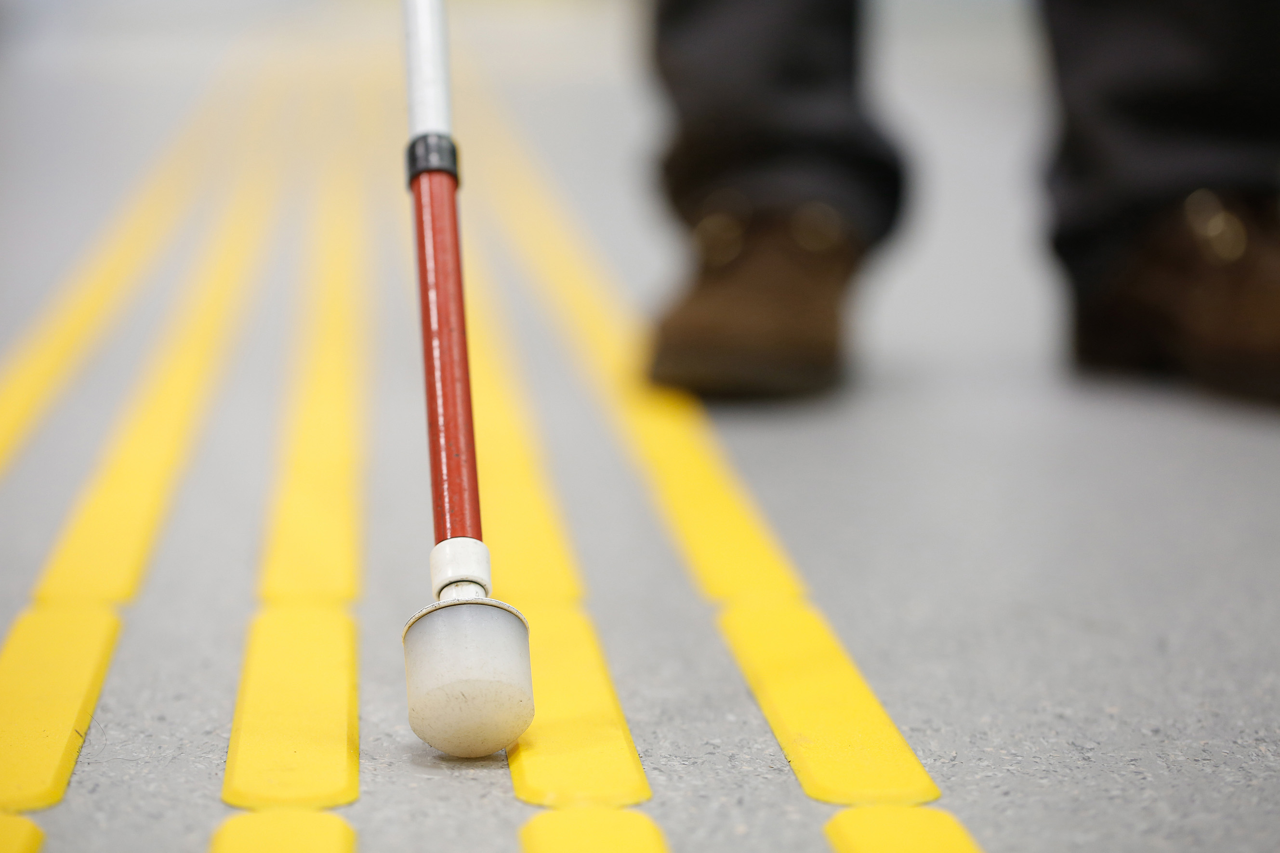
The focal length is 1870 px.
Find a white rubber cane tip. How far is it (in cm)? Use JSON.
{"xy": [468, 678], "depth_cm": 49.1}
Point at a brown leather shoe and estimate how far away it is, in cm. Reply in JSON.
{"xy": [760, 307], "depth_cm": 91.1}
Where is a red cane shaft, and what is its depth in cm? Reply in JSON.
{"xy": [445, 358], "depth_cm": 54.1}
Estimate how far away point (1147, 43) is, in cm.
92.3
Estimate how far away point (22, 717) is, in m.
0.533
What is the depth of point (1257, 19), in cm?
88.8
